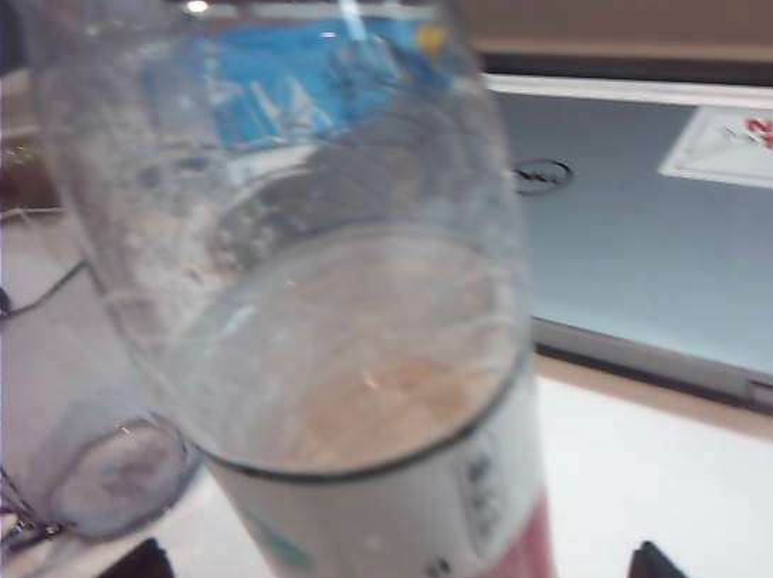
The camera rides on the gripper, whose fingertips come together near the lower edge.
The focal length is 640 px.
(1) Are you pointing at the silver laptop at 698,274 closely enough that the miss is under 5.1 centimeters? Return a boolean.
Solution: false
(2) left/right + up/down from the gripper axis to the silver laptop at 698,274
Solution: It's 10.7 centimeters to the right and 4.9 centimeters down in the gripper's frame.
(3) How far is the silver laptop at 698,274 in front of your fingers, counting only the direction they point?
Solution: 18.6 centimeters in the pointing direction.
